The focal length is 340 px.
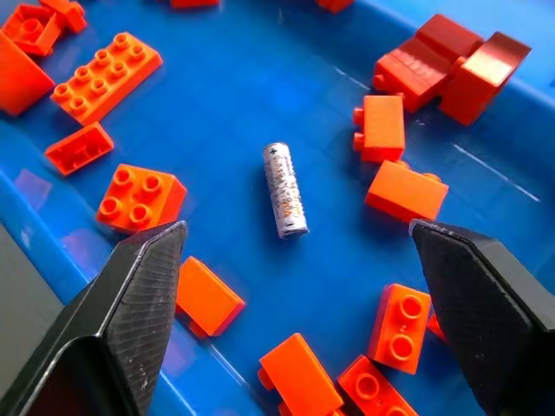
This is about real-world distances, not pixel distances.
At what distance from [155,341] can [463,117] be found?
0.548 feet

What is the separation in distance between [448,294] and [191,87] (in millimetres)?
172

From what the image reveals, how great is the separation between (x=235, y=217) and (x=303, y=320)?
5.7 centimetres

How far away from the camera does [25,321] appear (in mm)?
161

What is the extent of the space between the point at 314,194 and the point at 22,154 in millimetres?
159

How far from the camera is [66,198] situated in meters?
0.17

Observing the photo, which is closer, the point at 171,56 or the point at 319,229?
the point at 319,229

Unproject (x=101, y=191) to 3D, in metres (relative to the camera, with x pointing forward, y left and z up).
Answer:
(0.177, 0.089, 0.008)

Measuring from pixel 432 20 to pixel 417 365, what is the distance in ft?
0.52

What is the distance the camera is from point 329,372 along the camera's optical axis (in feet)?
0.45

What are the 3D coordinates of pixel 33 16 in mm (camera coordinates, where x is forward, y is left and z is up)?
(208, 148, 118)

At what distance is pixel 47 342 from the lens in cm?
5.5

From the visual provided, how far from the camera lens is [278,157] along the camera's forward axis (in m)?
0.16

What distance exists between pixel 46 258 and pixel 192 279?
2.28 inches

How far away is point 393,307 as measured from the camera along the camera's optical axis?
128 mm

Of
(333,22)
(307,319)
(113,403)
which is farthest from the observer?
(333,22)

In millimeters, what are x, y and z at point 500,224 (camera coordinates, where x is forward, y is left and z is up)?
(150, -100, -8)

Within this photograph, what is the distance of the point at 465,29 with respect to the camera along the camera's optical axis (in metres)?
0.16

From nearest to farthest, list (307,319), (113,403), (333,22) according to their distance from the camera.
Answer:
(113,403), (307,319), (333,22)

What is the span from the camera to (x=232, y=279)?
154 millimetres

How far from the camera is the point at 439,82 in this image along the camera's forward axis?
0.526 ft

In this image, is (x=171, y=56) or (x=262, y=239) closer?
(x=262, y=239)
